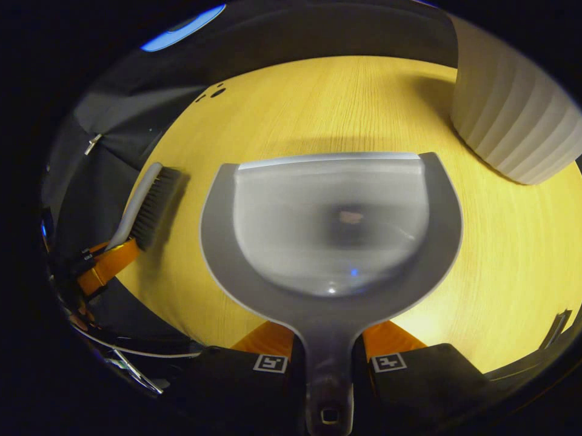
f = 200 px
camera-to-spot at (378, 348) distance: 71 millimetres.
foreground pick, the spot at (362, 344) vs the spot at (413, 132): The spot at (362, 344).
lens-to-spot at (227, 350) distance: 70 millimetres.
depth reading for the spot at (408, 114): 201 millimetres.
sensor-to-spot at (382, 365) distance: 52 millimetres.
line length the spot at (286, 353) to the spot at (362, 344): 41 millimetres.
